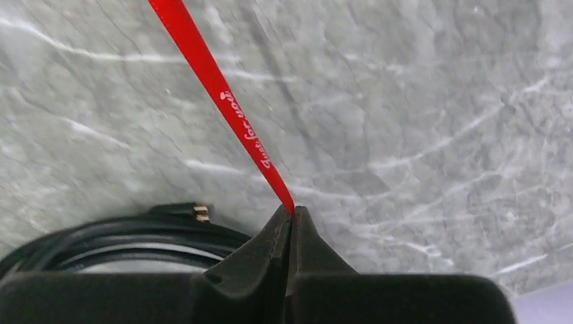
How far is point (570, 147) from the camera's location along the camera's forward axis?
0.172 meters

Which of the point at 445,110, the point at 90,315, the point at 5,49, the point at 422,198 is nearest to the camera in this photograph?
the point at 90,315

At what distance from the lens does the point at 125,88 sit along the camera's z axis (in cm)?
13.5

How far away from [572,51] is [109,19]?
18.0cm

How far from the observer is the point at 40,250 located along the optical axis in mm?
161

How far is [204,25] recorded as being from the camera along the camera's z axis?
0.125m

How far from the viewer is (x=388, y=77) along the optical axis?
5.61 inches

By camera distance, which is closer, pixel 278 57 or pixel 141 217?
pixel 278 57

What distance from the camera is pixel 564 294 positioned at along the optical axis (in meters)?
0.268

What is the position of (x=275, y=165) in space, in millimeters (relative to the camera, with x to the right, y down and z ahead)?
(-5, 2, 161)

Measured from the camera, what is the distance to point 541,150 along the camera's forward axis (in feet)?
0.562

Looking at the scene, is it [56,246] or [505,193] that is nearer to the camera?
[56,246]

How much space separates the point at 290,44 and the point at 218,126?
0.044 metres

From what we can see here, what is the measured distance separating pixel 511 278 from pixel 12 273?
0.286 meters

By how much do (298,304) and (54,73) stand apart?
0.135 meters

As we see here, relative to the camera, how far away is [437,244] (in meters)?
0.203

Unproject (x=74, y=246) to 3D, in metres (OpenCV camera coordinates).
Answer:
(-0.090, 0.036, 0.155)
